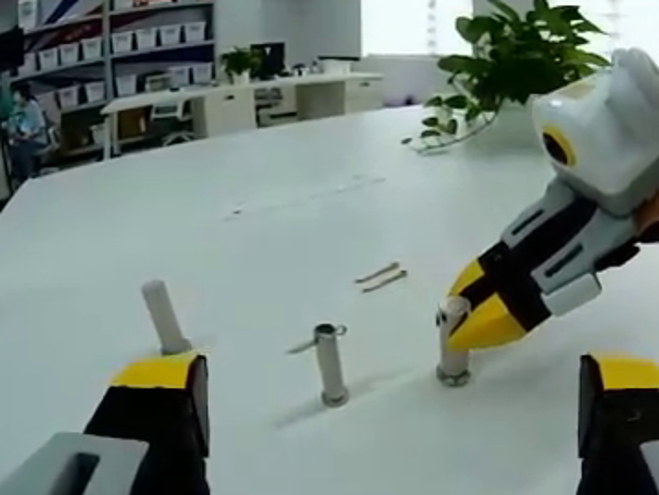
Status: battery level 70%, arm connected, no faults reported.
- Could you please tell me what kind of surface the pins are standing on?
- They are standing on a smooth white tabletop.
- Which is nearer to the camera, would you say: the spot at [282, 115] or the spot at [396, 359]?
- the spot at [396, 359]
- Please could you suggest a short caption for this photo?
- Robot gripper handling a metal pin
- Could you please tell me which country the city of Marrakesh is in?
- Marrakesh is in Morocco.
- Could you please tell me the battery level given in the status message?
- 70%
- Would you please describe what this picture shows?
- A robot arm with yellow-tipped fingers grips one of three upright metal pins on a white table, with a leafy plant and office furniture in the background.
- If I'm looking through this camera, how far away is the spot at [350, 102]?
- 334.9 cm
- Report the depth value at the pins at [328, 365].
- 23.6 cm
